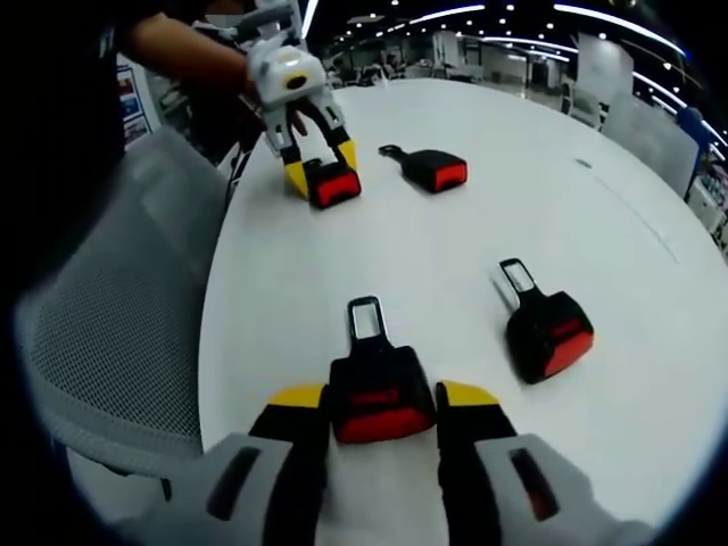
Camera-to-surface at (420, 93) range in millimeters? Digits only.
Answer:
719
From where this photo was taken, how far away is the surface at (490, 292) in millimeters? Digits only.
Answer:
156
Is the surface at (389, 340) more than 230 millimeters from where the picture was taken? True or false?
Answer:
false
What distance is there between the surface at (522, 105) and the surface at (420, 93) in millimeters? Digits only.
Answer:
411
How much further from the camera does the surface at (522, 105) appear to be than the surface at (522, 118) in millimeters? Digits only.
Answer:
145
The surface at (319, 220) closer than the surface at (448, 272)? True or false?
Answer:
false
Estimate how far the surface at (319, 220) lies from the surface at (522, 118) in the physical scene. [millimeters] Digits only.
Answer:
646
